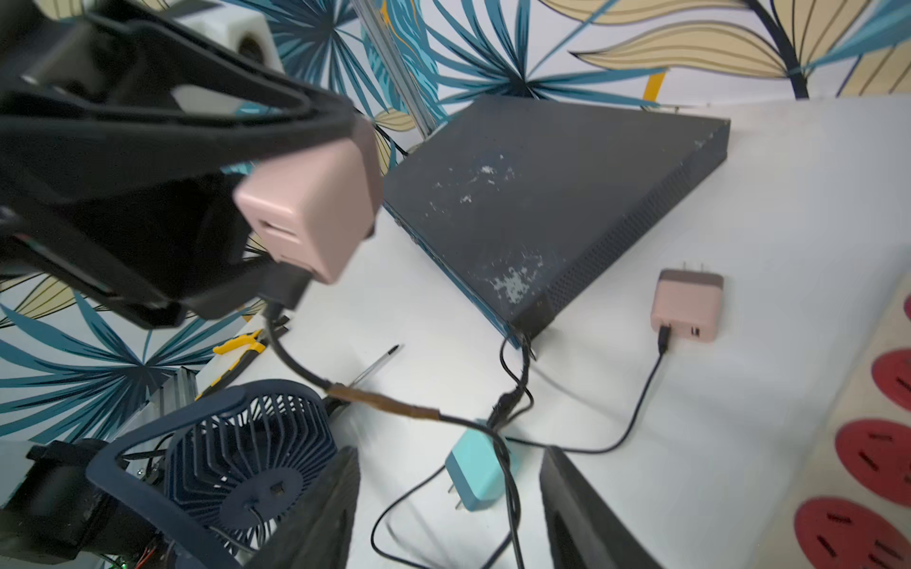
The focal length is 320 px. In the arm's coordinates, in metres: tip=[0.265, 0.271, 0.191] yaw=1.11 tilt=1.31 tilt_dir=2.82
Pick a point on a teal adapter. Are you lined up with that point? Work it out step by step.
Teal adapter: at (472, 465)
Going straight down, the gripper lands at: (567, 559)
Gap right in the picture ≈ -0.051 m
Gap up in the picture ≈ 0.052 m
Picture right, in the arm's axes = (cos(yaw), sin(yaw)) = (cos(1.11), sin(1.11)) = (0.445, 0.896)
Picture up, in the arm's axes = (-sin(yaw), cos(yaw)) = (-0.896, 0.445)
Move = gap right × picture right + gap up × picture up = -0.051 × (0.445, 0.896) + 0.052 × (-0.896, 0.445) = (-0.069, -0.023) m
New position = tip + move = (0.265, 0.271) + (-0.069, -0.023) = (0.196, 0.248) m
Distance to move = √((-0.069)² + (-0.023)²) = 0.073 m
Lined up (within 0.02 m)? 0.073 ≥ 0.02, so no
